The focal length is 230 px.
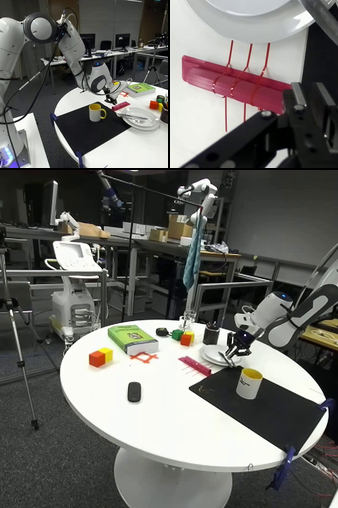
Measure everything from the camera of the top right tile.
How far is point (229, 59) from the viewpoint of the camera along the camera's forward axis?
30.9cm

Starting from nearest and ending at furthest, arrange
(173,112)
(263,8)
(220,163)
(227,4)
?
(220,163), (263,8), (227,4), (173,112)

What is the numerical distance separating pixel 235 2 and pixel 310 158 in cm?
21.5

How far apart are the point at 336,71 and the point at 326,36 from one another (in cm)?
4.0

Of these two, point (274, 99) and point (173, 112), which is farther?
point (173, 112)

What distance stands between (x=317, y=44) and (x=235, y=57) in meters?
0.112

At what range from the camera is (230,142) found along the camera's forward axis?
0.332ft

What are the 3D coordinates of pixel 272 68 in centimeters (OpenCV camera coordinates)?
(2.4, -1.9, 28.1)

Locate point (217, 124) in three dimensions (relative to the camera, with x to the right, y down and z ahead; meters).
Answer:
(-0.057, 0.063, 0.359)

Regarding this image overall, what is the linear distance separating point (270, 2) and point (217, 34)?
0.103 meters

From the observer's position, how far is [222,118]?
1.146ft

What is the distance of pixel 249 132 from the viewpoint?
0.108 meters

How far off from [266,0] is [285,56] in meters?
0.070

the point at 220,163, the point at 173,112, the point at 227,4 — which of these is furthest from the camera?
the point at 173,112

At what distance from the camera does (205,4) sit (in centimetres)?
27.7

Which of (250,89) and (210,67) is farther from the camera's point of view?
(210,67)

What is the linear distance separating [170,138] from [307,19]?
33.6 cm

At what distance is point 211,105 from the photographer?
35.3 centimetres

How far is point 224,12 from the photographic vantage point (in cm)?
26.8

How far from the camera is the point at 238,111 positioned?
12.97 inches

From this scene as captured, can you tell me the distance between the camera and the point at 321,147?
0.089 m

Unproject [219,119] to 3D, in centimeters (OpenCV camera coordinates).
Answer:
(-5.2, 5.5, 35.3)
